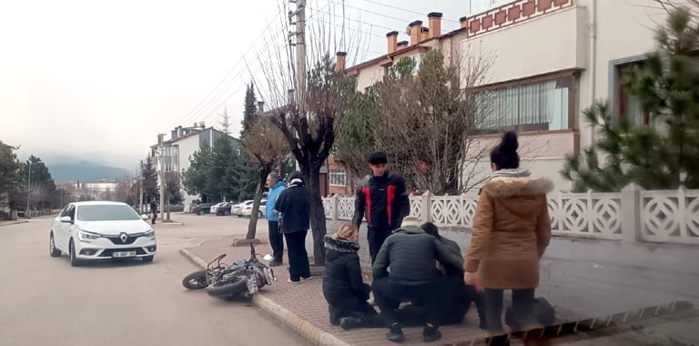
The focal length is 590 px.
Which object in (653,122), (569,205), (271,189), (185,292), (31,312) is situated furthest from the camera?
(271,189)

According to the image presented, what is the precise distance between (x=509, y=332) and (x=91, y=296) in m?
7.55

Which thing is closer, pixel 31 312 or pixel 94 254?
pixel 31 312

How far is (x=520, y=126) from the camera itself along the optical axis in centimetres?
1304

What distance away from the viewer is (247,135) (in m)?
19.2

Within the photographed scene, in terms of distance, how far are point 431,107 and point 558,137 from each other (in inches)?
116

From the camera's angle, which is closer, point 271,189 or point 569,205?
point 569,205

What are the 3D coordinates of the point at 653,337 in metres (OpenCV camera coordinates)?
(2.91, 1.57, 5.66)

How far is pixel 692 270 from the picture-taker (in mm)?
5512

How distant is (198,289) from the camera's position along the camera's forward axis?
10539mm

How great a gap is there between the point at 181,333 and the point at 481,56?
8.64 meters

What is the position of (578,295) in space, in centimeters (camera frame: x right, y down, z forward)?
(255, 137, 662)

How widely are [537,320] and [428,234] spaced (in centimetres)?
148

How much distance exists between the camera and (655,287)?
19.1 ft

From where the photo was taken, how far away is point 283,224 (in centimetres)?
998

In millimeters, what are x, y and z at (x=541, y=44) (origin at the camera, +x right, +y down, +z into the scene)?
(4051, -2710, 12492)

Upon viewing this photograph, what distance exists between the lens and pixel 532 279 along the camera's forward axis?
4.60 meters

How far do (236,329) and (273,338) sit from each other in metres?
0.72

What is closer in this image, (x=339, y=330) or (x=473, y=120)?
(x=339, y=330)

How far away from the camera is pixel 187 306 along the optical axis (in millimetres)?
9086

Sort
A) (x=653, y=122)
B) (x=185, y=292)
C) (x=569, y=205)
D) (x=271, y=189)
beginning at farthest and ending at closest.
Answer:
(x=271, y=189)
(x=185, y=292)
(x=569, y=205)
(x=653, y=122)

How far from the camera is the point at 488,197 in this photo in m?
4.52

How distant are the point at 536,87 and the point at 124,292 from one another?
362 inches
